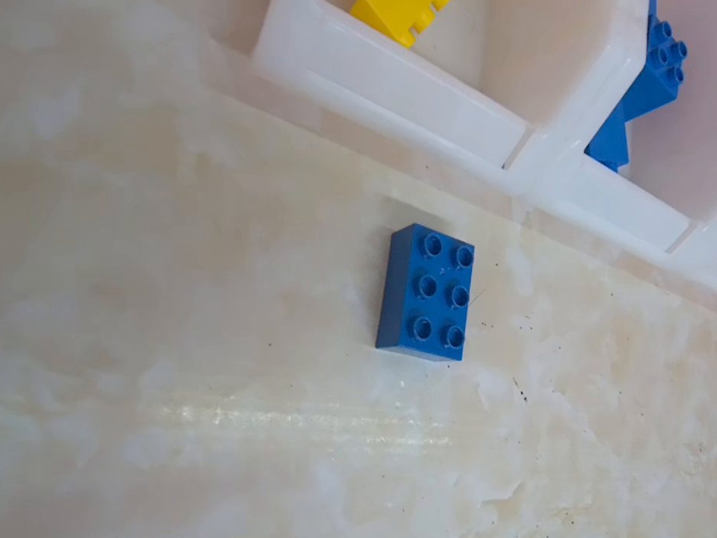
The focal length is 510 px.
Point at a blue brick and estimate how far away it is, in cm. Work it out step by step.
Pixel: (432, 262)
Edges: (418, 356), (436, 232)
Apparent size = √((436 − 418)² + (356 − 232)²) = 125 px
Real size ≈ 4.8 cm
Depth = focal length × real size ÷ apparent size = 510 × 4.8 ÷ 125 = 19.6 cm
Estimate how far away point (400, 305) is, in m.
0.203
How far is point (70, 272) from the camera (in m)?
0.157
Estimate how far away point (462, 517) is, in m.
0.231
